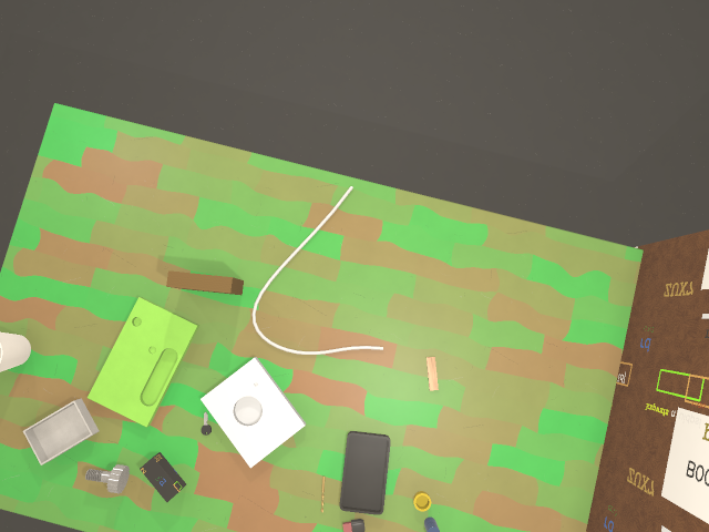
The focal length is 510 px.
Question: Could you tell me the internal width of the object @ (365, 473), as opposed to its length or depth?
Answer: Roughly 7.4 cm

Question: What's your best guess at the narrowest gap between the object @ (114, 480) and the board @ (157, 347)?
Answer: Roughly 7.6 cm

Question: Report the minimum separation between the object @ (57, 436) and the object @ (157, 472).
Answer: Roughly 11.0 cm

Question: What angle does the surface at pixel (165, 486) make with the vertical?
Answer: Roughly 90°

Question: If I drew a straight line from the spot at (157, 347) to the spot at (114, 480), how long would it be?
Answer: Roughly 24.4 cm

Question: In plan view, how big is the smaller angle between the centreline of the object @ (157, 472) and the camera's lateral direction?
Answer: Roughly 49°

